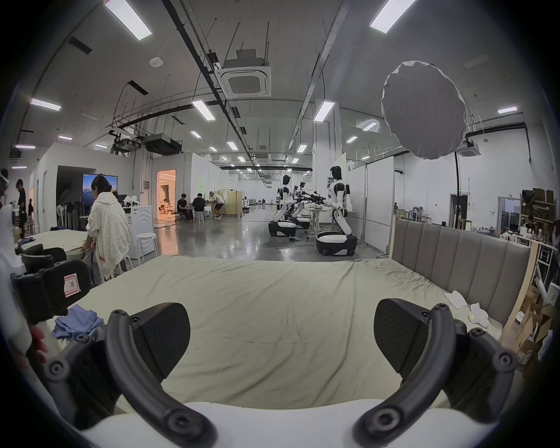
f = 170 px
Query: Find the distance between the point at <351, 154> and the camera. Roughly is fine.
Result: around 864 cm
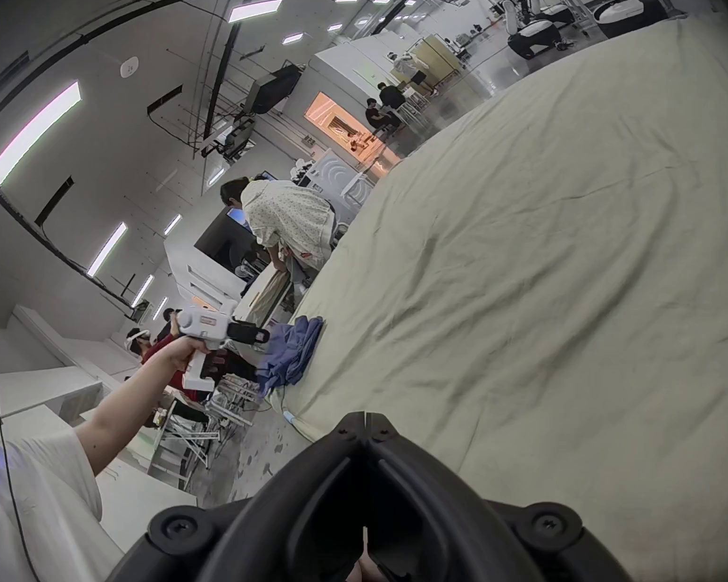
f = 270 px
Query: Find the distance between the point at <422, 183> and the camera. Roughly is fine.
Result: around 73 cm
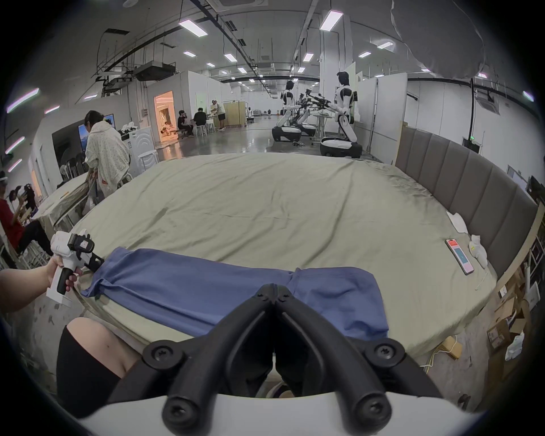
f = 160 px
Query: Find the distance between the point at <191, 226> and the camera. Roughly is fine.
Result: around 43 cm
